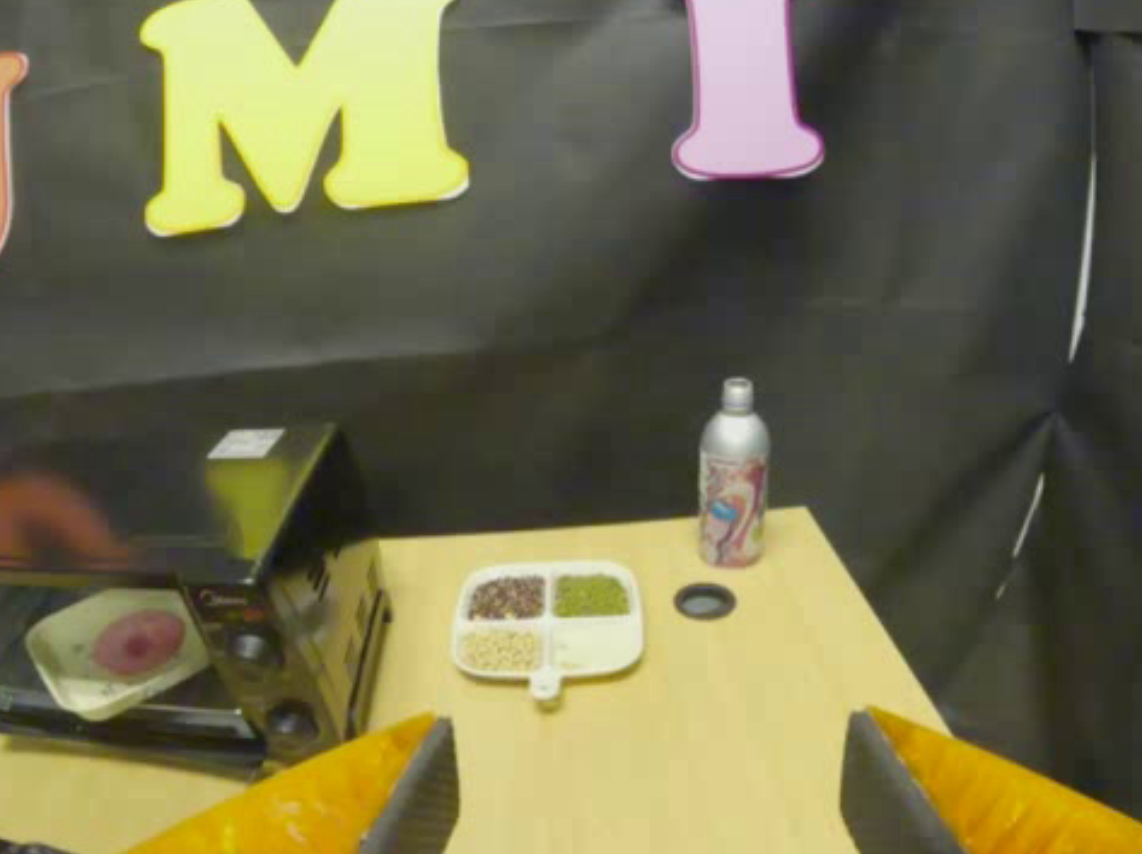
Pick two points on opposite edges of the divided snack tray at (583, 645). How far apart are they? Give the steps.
True size ≈ 15.6 cm
Edge pixels: (451, 633), (640, 626)
Size in the image = √((640 - 451)² + (633 - 626)²) = 189 px
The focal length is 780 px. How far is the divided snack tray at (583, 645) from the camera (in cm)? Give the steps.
Distance = focal length × true size / size in the image = 780 × 15.6 / 189 = 64.4 cm
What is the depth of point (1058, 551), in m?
0.956
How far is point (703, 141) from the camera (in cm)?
75.9
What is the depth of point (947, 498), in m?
0.979
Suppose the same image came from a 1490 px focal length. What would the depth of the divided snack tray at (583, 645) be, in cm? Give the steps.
Distance = focal length × true size / size in the image = 1490 × 15.6 / 189 = 123.0 cm
